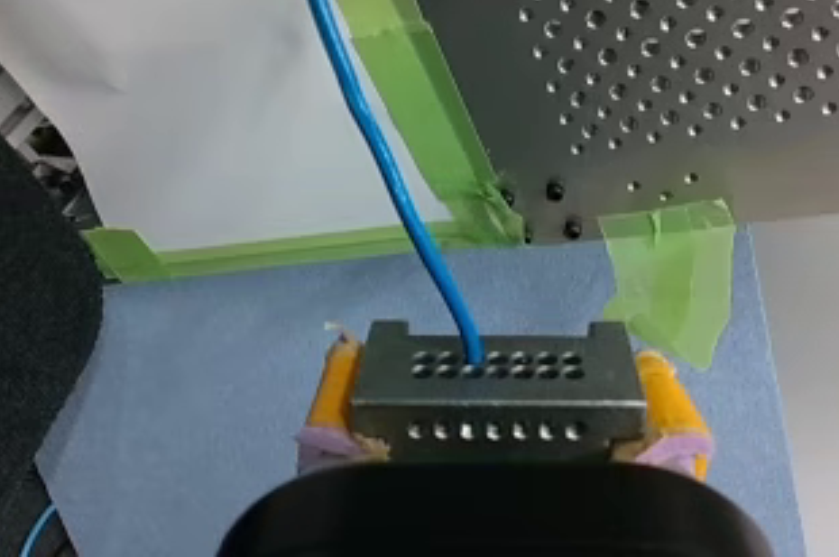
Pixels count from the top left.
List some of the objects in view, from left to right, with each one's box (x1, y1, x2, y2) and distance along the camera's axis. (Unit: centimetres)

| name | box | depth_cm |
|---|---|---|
| green tape | [84, 222, 476, 281] | 60.6 |
| green tape | [598, 200, 736, 370] | 46.1 |

